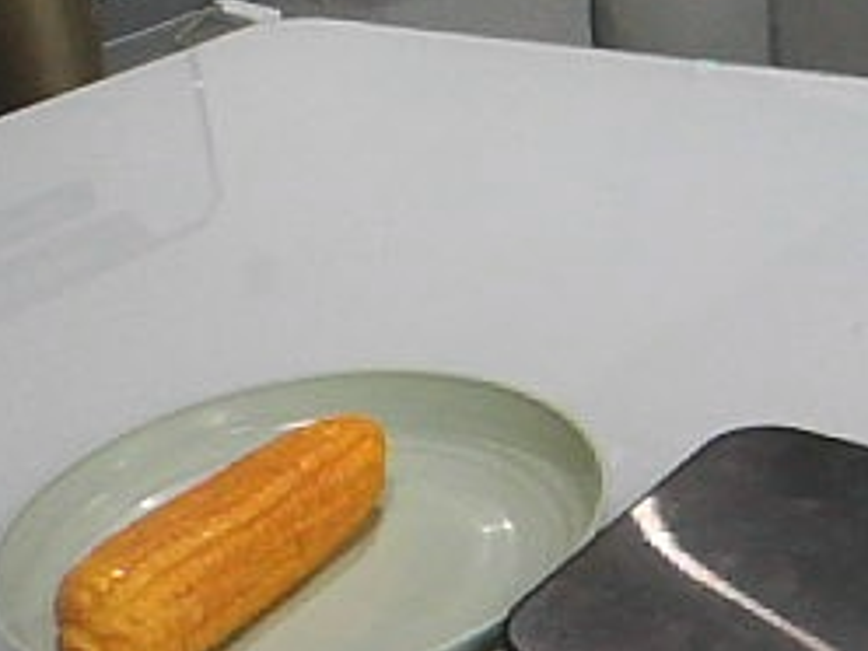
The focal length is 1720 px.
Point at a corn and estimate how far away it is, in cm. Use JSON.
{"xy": [201, 565], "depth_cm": 51.0}
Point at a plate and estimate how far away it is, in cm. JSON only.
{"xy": [491, 502], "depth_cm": 58.7}
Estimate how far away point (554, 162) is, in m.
0.916
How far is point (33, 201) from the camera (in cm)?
93.4
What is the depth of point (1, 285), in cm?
82.7
